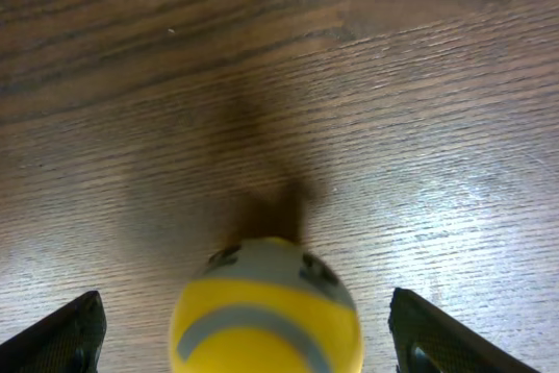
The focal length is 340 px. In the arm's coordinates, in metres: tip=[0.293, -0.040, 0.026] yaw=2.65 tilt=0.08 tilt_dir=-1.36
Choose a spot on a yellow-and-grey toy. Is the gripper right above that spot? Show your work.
Yellow-and-grey toy: at (265, 321)
Spot straight below the gripper: (237, 310)
Error right in the image ~ 0.008 m
Error up in the image ~ 0.003 m
Image right, in the arm's axes = (cos(yaw), sin(yaw)) = (cos(2.65), sin(2.65)) = (-0.882, 0.472)
Image up, in the arm's axes = (-sin(yaw), cos(yaw)) = (-0.472, -0.882)
Move = error right * image right + error up * image up = 0.008 * (-0.882, 0.472) + 0.003 * (-0.472, -0.882) = (-0.008, 0.001) m
Target = tip + move = (0.293, -0.040) + (-0.008, 0.001) = (0.285, -0.039) m
Distance to move = sqrt((-0.008)**2 + 0.001**2) = 0.008 m
Lined up (within 0.02 m)? 0.008 < 0.02, so yes
